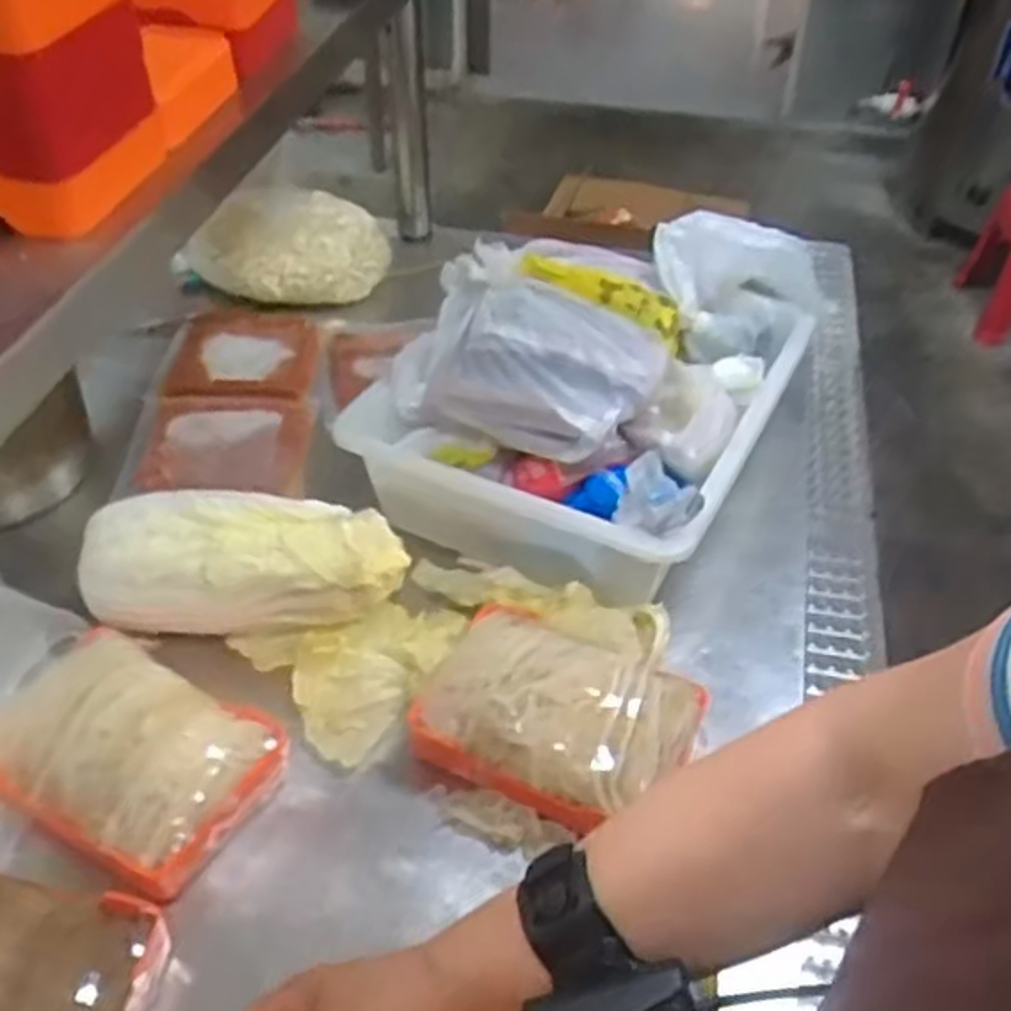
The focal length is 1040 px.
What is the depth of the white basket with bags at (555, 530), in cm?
83.4
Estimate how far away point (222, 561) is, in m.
0.690
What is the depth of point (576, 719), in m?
0.637
